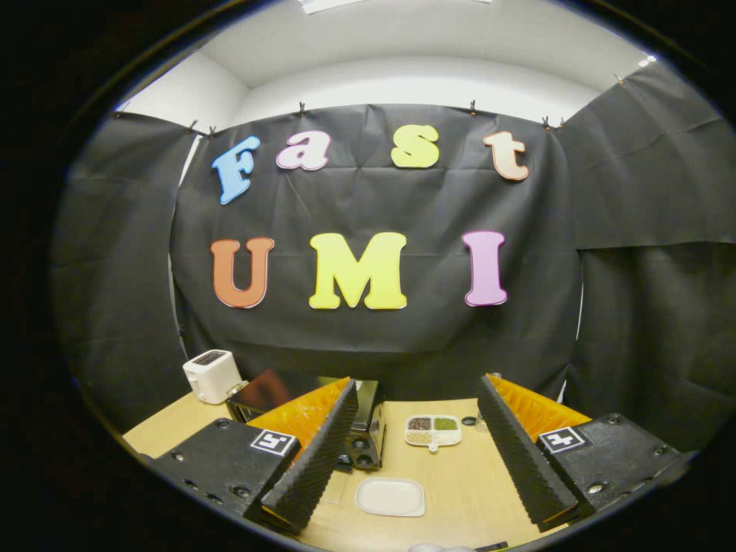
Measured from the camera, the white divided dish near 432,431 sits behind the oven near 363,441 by 15.4 cm.
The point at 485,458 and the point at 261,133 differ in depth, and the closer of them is the point at 485,458.
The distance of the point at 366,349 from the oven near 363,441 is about 45.2 cm.
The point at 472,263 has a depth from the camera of 81.5 cm.
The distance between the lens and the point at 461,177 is 85.0 cm.
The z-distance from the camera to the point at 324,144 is 91.3 cm.
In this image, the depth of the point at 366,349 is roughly 84.3 cm.
